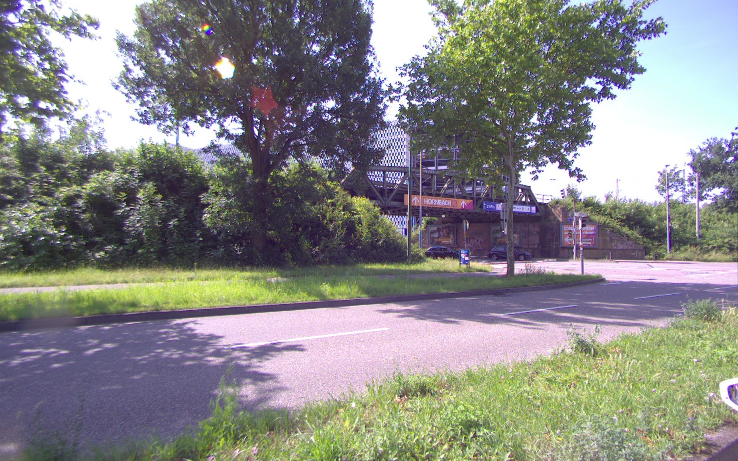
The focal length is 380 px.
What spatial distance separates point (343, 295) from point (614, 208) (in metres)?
47.2

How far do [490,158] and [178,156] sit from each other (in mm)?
18390

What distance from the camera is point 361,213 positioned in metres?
24.3

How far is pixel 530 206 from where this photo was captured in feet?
151

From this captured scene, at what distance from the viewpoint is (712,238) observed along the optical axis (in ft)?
142

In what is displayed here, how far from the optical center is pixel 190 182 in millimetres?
22220

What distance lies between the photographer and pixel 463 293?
12.2m

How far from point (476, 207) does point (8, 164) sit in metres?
38.0

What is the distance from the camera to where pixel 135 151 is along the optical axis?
21.7 m

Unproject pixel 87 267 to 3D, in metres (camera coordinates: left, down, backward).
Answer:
(12.11, 1.41, -16.10)

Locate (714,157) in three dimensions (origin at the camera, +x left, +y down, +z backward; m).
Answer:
(-53.32, -11.35, -58.86)

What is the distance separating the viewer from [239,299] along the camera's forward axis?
9.03m

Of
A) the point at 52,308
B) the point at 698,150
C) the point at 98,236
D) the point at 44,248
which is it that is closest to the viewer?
the point at 52,308

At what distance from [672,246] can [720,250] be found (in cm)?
516

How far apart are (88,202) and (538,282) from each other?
71.9 ft

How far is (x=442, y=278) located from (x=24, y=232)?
1760 centimetres

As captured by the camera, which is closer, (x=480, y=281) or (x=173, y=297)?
(x=173, y=297)

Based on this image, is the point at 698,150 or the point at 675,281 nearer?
the point at 675,281

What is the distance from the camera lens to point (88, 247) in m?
18.1

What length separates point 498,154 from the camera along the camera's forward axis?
18740 millimetres

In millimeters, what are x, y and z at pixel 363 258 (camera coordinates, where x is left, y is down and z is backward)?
(506, 1548, -24354)

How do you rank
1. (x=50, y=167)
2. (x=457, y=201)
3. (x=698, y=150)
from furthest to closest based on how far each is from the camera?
(x=698, y=150) → (x=457, y=201) → (x=50, y=167)

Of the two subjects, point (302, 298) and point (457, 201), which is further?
point (457, 201)
